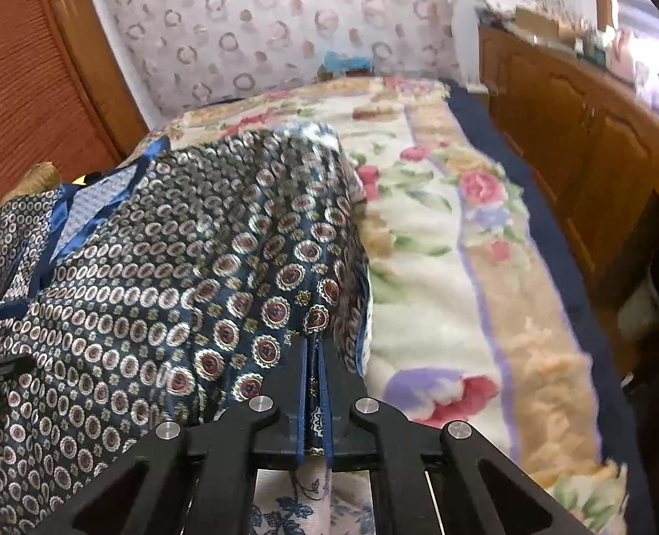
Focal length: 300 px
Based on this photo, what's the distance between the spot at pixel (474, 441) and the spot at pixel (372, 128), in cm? around 93.2 cm
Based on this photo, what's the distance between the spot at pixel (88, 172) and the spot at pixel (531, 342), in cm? around 158.0 cm
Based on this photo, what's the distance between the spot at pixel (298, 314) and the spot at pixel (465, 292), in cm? around 38.0 cm
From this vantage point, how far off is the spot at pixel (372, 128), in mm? around 855 mm
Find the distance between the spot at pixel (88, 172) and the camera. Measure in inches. around 37.5 in
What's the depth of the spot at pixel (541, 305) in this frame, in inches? around 16.0 in
